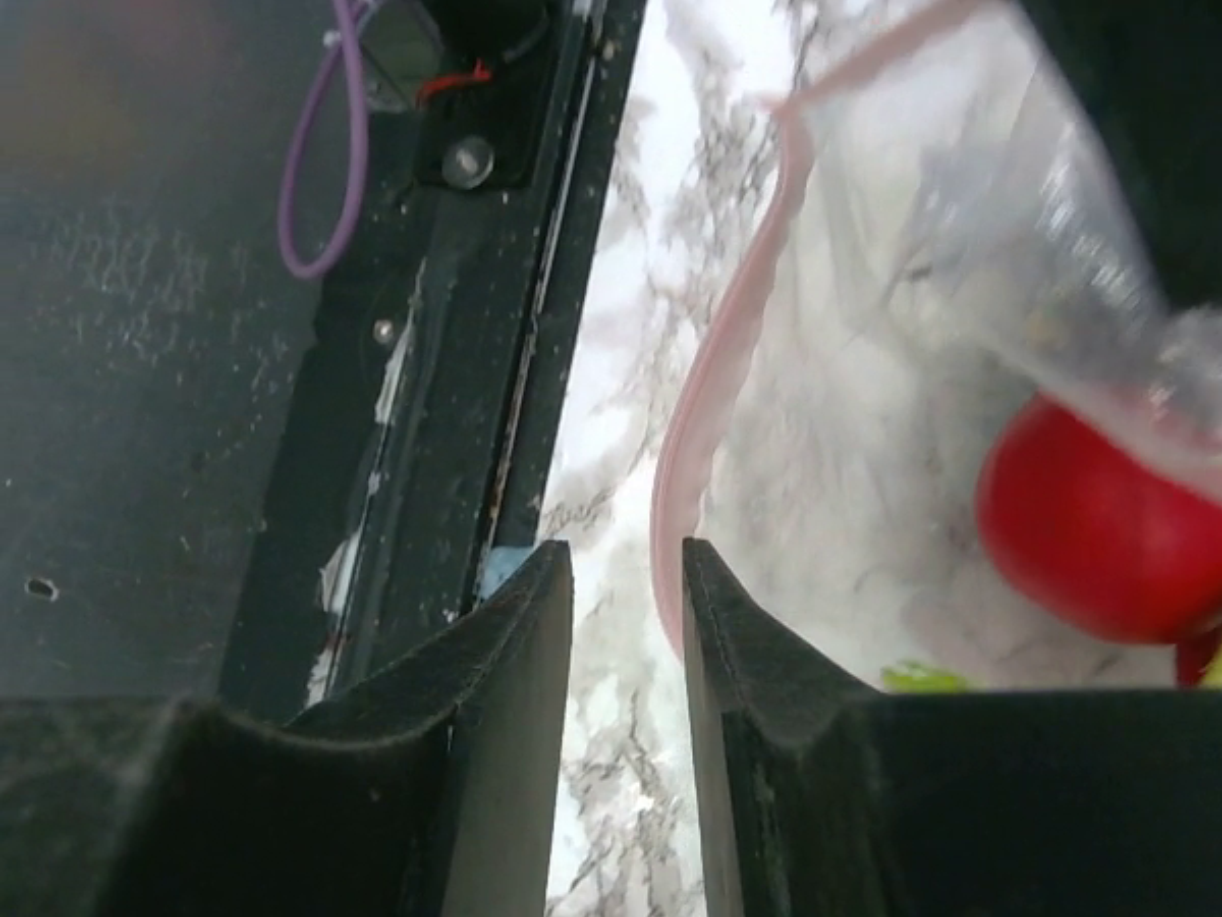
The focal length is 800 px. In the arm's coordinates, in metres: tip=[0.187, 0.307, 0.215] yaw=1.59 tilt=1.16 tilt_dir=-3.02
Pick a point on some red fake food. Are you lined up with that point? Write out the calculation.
Red fake food: pixel (1121, 551)
Where the gripper would land if lowered vertically: (757, 624)
Gap right in the image ≈ 0.112 m
Gap up in the image ≈ 0.009 m
Image right, in the arm's axes = (cos(yaw), sin(yaw)) = (cos(1.59), sin(1.59)) = (-0.019, 1.000)
Image up, in the arm's axes = (-sin(yaw), cos(yaw)) = (-1.000, -0.019)
Move = gap right × image right + gap up × image up = 0.112 × (-0.019, 1.000) + 0.009 × (-1.000, -0.019) = (-0.011, 0.112) m
New position = tip + move = (0.187, 0.307) + (-0.011, 0.112) = (0.176, 0.419) m
Length of the move = √((-0.011)² + 0.112²) = 0.113 m
Lined up (within 0.02 m)? 0.113 ≥ 0.02, so no
